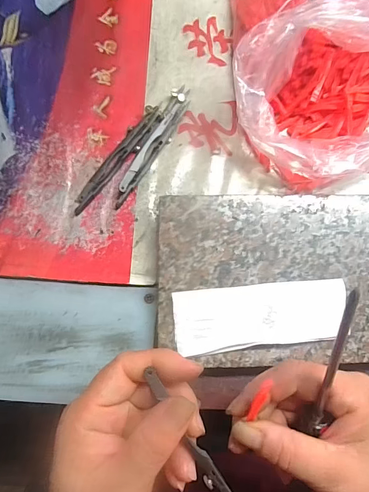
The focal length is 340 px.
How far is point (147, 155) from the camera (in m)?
0.283
